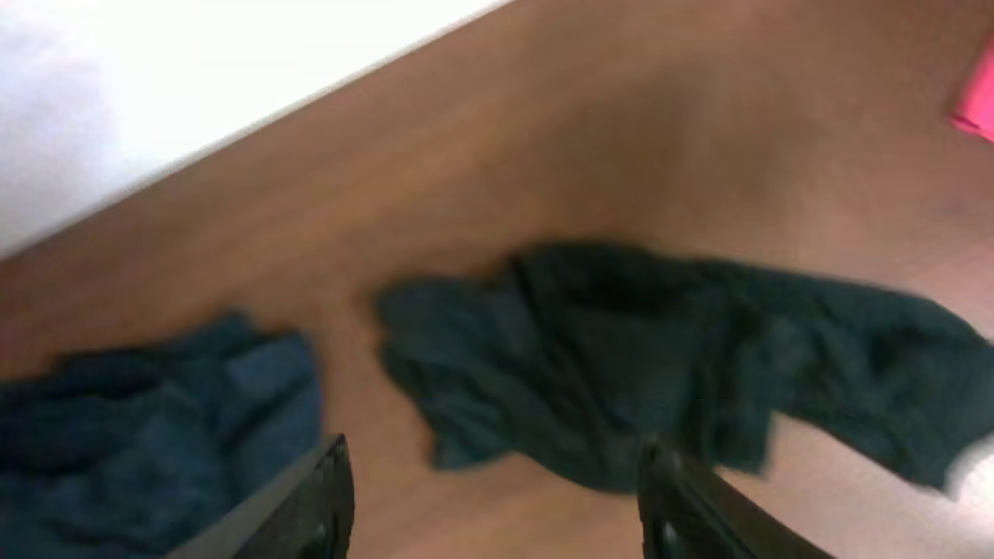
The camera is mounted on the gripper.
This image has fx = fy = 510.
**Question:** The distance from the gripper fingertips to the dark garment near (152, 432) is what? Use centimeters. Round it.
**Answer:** 39

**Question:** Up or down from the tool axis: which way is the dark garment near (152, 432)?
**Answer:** down

